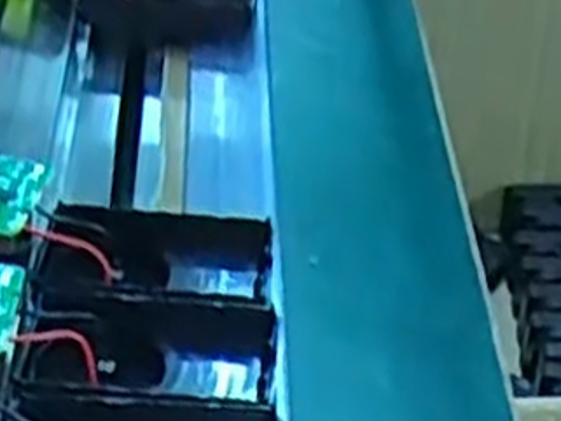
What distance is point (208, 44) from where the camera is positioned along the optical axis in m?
0.552

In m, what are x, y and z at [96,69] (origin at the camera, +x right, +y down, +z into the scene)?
(-0.077, -0.059, 0.563)

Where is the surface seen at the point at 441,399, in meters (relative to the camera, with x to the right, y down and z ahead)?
(0.058, 0.067, 0.474)

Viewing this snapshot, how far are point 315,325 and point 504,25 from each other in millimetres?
446

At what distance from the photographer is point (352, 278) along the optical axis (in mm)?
529

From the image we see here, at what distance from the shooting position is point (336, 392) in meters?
0.472

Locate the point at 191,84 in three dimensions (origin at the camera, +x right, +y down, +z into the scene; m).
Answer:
(-0.036, -0.050, 0.539)

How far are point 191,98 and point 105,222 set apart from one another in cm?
12.9

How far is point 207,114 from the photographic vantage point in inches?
21.06

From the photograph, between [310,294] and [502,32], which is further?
[502,32]

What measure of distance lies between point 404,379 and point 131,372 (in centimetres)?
13.2

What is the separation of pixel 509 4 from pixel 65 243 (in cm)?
53.4

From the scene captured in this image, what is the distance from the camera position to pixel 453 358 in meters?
0.498

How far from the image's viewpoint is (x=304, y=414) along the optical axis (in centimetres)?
45.2

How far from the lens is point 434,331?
1.701 feet

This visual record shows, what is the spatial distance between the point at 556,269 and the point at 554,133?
0.129m

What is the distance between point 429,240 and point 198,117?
11.5 centimetres

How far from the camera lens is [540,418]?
1.733 ft

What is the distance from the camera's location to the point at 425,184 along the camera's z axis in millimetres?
605
